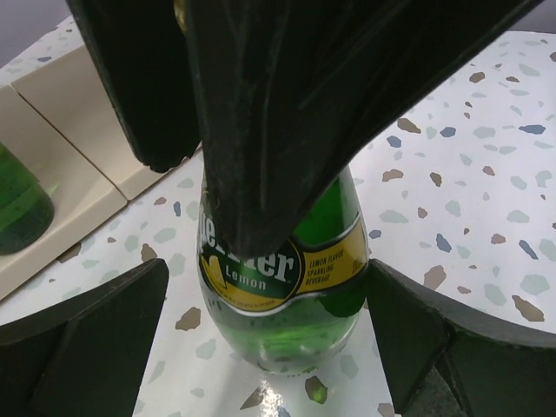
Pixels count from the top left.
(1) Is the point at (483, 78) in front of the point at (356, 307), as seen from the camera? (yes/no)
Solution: no
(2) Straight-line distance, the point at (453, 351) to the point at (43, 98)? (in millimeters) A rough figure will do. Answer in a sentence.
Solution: I'd say 448 mm.
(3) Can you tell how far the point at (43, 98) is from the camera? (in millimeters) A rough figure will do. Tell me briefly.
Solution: Around 367 mm.
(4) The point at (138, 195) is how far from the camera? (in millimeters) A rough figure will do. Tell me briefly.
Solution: Estimated at 308 mm.
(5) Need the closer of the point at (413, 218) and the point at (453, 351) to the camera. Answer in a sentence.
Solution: The point at (453, 351) is the nearer one.
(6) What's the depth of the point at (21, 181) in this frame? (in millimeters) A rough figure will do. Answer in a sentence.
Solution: I'd estimate 239 mm.
